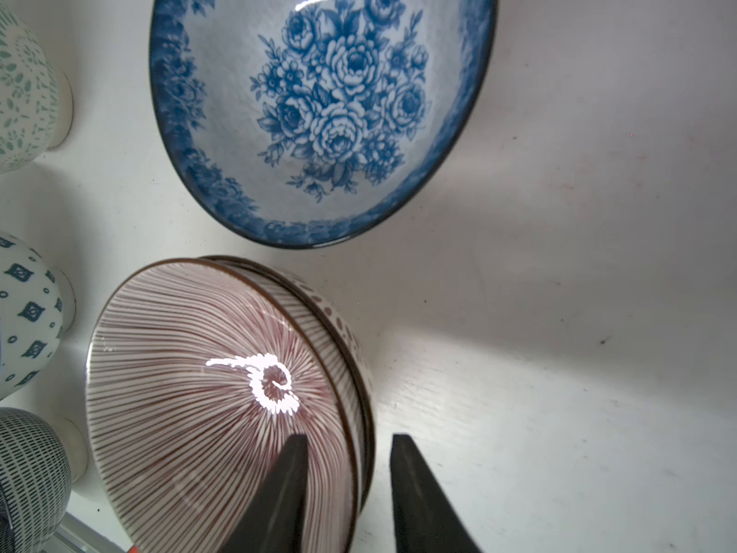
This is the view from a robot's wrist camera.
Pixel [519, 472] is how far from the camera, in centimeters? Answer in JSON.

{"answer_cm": 14.4}

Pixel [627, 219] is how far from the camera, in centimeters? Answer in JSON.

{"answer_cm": 12.3}

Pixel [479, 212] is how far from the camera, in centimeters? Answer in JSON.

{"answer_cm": 13.5}

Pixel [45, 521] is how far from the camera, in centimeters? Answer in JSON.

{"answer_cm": 18.2}

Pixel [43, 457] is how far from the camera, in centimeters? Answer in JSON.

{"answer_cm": 18.6}

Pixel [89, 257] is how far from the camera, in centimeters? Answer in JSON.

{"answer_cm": 20.0}

